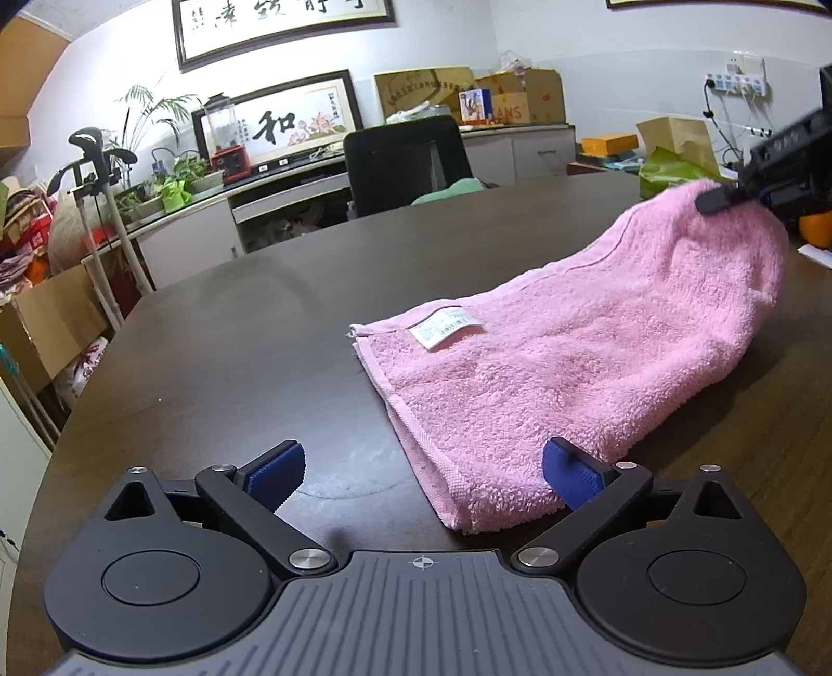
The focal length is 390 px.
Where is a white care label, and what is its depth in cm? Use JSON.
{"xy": [446, 320], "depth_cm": 23.3}
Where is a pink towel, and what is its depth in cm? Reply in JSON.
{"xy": [585, 350], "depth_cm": 19.3}
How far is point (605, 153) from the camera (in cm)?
125.1
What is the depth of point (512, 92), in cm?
161.4
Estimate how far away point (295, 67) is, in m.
1.522
